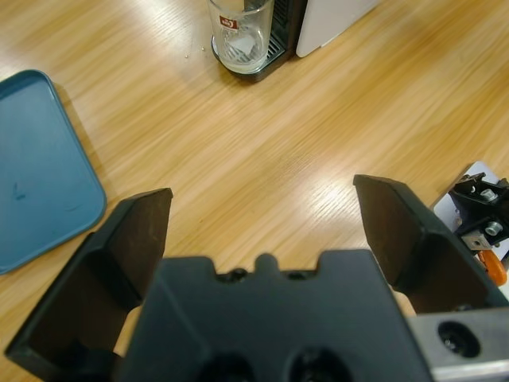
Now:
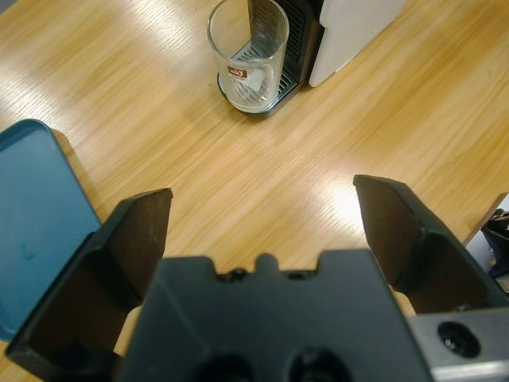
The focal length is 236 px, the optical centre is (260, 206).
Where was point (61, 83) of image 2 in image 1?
[65, 41]
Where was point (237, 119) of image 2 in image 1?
[228, 82]
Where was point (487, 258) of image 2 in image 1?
[454, 219]
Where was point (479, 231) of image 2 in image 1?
[446, 194]
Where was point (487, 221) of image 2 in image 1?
[454, 185]
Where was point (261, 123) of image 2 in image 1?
[250, 87]
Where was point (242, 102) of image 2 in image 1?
[233, 62]
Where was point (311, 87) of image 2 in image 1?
[298, 58]
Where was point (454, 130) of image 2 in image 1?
[427, 105]
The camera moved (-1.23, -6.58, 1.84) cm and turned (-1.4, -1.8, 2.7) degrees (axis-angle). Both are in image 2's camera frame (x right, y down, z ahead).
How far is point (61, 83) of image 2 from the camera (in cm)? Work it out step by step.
In image 1: (65, 41)
Lens distortion: too large to triangulate
Depth by eye ≈ 31.0 cm
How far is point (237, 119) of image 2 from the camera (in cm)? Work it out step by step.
In image 1: (228, 82)
Lens distortion: small
Corrected for the turn = (228, 82) rotated by (1.4, 1.8, -2.7) degrees = (229, 77)
Shift in y = 77 - 119 = -42 px
Pixels from centre = 77 - 206 = -129 px
Depth = (focal length · move down - pixels from centre · move ahead) / shift = (236 · (-6.58) - (-129) · 1.84) / (-42) = (-1552.88 - (-237.36)) / (-42) = -1315.52 / (-42) = 31.3 cm
